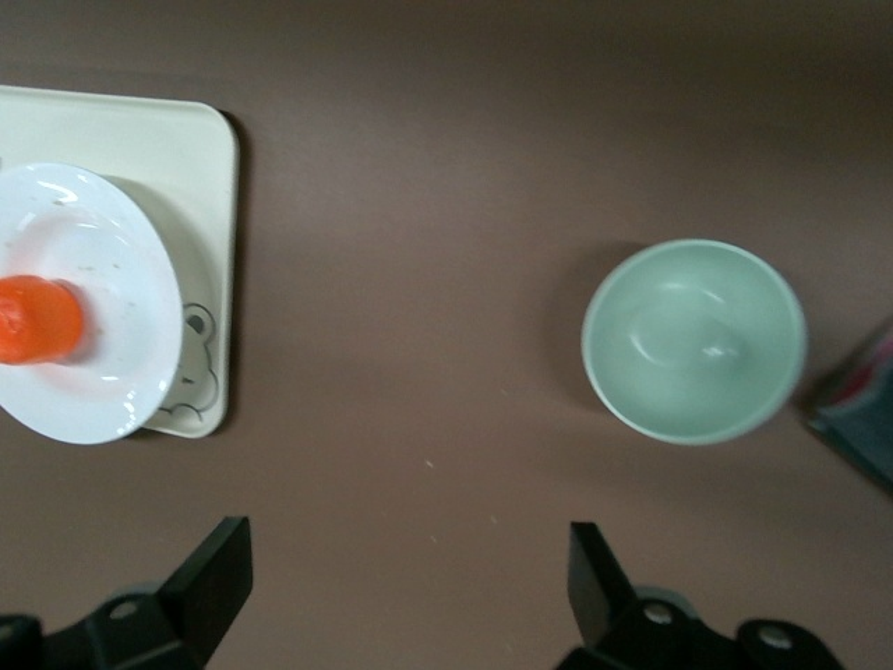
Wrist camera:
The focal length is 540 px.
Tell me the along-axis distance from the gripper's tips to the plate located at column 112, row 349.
31.0 cm
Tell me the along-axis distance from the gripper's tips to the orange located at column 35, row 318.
26.5 cm
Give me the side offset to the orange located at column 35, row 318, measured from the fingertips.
Left 31.2 cm
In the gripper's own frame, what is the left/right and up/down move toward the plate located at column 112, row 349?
Left 28.1 cm and up 1.3 cm
